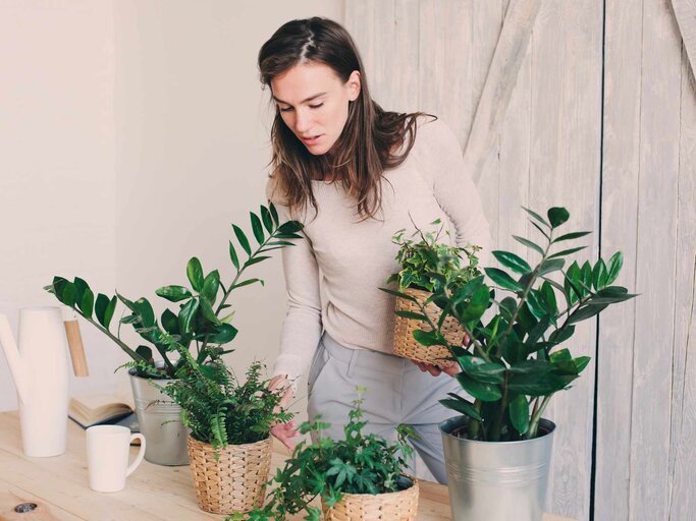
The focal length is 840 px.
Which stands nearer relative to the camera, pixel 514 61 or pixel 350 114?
pixel 350 114

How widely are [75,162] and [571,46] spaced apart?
266 centimetres

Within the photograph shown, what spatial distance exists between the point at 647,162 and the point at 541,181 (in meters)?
0.33

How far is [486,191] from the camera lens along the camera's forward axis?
274 cm

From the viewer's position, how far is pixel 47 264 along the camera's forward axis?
13.6 ft

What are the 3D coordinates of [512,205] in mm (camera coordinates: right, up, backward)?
(525, 178, -2697)

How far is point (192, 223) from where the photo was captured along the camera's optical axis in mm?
3914

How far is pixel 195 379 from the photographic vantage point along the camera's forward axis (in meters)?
1.49

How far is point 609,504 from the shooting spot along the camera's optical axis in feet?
8.35

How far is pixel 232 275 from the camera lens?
373cm

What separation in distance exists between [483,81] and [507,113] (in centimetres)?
15

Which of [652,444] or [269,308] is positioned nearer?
[652,444]

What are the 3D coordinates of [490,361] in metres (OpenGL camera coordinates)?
(0.21, -0.15, -1.24)

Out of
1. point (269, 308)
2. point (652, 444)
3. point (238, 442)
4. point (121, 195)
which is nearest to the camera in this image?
point (238, 442)

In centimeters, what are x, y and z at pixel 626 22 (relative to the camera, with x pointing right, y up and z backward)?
(80, 68, -242)

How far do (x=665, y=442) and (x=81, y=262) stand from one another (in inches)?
117

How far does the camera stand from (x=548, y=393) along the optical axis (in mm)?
1198

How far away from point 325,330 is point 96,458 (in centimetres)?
74

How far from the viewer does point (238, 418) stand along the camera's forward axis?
145 cm

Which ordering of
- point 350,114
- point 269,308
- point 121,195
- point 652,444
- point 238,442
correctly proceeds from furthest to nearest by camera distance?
point 121,195 → point 269,308 → point 652,444 → point 350,114 → point 238,442

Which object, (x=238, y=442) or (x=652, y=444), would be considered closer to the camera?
(x=238, y=442)

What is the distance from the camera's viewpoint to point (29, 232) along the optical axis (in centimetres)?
407

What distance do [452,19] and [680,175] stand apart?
3.05 feet
